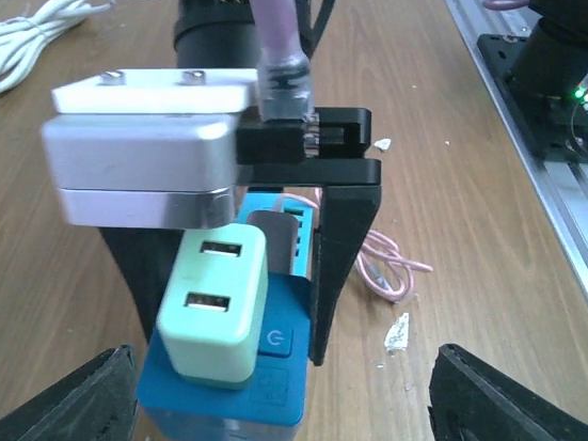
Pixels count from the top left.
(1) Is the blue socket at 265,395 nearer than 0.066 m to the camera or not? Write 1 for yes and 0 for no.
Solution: 0
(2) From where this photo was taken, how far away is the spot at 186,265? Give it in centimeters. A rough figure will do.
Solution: 12 cm
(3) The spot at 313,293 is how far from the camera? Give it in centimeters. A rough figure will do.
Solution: 16 cm
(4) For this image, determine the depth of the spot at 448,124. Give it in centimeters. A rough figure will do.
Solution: 40 cm
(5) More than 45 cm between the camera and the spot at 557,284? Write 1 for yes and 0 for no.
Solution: 0
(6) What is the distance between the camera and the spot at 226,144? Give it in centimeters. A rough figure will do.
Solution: 9 cm
